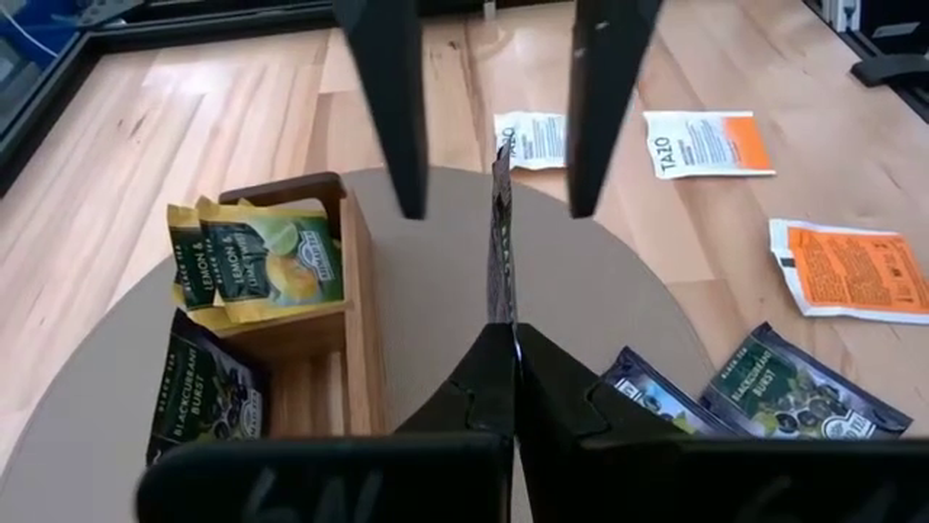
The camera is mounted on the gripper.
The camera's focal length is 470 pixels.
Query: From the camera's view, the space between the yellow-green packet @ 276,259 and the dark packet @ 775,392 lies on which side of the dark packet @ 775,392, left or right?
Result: left
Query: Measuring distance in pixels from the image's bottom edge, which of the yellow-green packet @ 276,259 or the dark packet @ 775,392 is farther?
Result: the yellow-green packet
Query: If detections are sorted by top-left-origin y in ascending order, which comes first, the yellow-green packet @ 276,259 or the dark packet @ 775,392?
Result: the yellow-green packet
